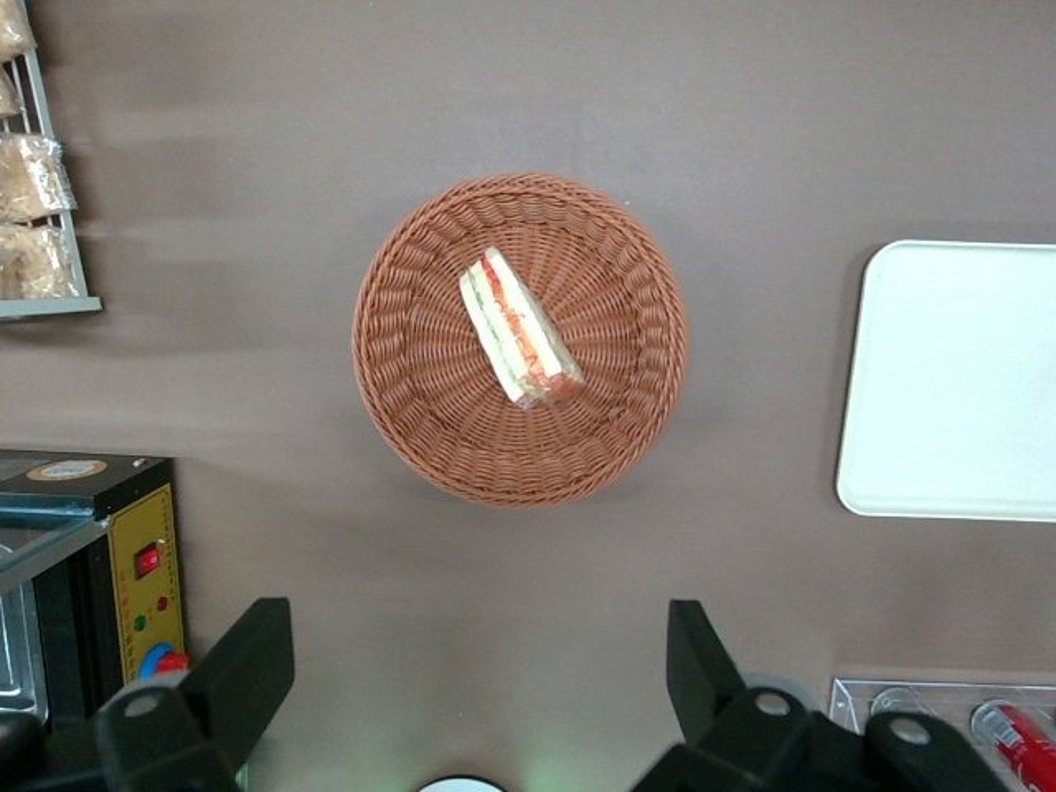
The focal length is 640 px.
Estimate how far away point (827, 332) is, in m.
0.606
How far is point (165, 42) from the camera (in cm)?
56.8
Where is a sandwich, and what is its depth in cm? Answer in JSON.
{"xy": [517, 330], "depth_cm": 50.7}
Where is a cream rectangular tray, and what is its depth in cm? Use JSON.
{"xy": [957, 380], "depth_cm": 61.0}
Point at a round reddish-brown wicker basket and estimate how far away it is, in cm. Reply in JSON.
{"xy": [413, 413], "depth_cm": 60.5}
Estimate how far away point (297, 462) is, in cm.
64.5
